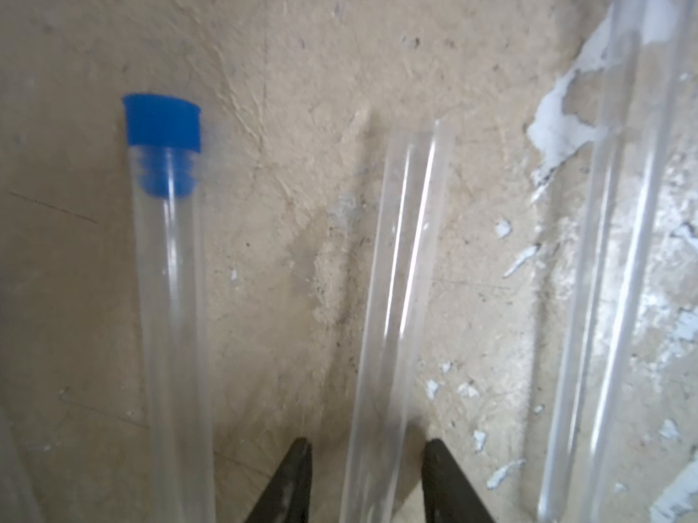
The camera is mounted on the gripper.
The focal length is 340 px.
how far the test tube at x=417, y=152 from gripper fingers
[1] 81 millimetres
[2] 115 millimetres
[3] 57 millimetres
1
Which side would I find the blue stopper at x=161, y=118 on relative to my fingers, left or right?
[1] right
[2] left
2
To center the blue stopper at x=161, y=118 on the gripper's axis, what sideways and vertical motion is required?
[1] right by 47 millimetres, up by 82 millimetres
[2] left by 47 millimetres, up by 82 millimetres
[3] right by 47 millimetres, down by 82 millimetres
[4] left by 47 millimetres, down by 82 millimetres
2
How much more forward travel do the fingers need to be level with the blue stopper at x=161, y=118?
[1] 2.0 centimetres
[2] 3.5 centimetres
1
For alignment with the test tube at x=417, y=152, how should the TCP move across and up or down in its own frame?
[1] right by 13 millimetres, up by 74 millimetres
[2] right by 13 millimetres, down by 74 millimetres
1
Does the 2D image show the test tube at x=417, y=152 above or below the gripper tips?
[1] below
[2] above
2
